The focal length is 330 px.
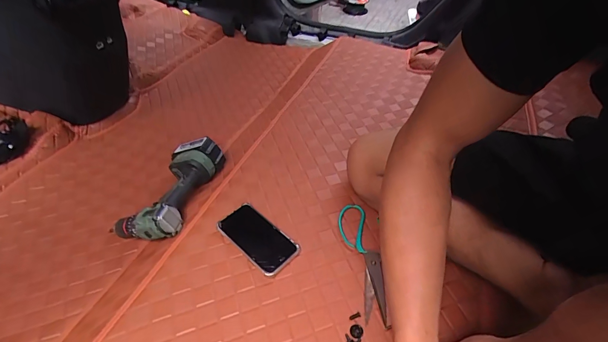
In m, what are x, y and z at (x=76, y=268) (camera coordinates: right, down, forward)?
(-0.440, 0.189, 0.636)

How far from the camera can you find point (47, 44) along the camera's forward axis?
0.747 meters

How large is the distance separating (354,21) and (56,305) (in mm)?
2028

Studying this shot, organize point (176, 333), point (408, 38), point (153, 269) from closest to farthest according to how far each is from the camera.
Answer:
point (176, 333) → point (153, 269) → point (408, 38)

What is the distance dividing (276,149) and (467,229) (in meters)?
0.432

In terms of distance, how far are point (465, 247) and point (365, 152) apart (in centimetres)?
23.1

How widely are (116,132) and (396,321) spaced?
0.852 m

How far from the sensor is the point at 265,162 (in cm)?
72.8

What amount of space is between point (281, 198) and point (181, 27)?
0.824 metres

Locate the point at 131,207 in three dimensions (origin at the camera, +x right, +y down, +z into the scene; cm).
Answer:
(-38.7, 8.3, 73.6)

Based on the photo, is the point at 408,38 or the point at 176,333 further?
the point at 408,38

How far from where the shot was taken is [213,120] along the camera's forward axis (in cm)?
101.0

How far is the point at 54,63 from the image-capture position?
79.7 centimetres

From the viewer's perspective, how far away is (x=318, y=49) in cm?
113.2

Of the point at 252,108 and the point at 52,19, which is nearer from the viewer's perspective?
the point at 52,19

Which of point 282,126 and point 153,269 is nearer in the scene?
point 153,269

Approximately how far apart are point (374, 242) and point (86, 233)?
59.0 centimetres

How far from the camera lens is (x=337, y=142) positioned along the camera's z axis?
0.766 m

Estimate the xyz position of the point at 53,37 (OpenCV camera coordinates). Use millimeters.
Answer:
(-553, -294, 726)

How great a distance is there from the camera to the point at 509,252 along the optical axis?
44.5cm

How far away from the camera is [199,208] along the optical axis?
66.2cm

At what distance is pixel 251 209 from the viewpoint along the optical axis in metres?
0.627

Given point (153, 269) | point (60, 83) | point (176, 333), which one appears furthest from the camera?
point (60, 83)
